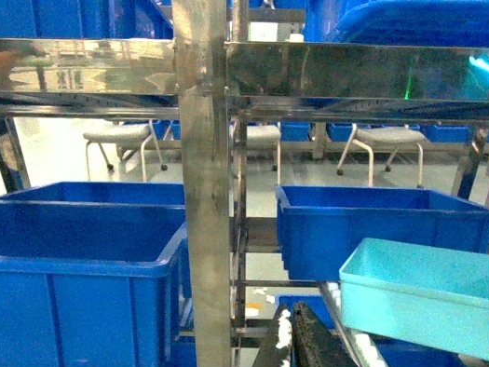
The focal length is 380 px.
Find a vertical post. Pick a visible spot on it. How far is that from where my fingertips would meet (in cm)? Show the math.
Where the fingertips would meet: pixel (288, 315), depth ~ 10.0 cm
Vertical post: pixel (203, 234), depth ~ 33.1 cm
Ahead = object depth - fingertip depth = 33.1 - 10.0 = 23.1 cm
Right of the fingertips ~ -5.4 cm
Down from the fingertips ~ -2.0 cm
Total distance = sqrt(ahead**2 + right**2 + down**2) = sqrt(23.1**2 + (-5.4)**2 + (-2.0)**2) = 23.8 cm
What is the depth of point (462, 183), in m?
1.090
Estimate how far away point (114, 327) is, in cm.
47.2
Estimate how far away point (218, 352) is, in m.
0.395
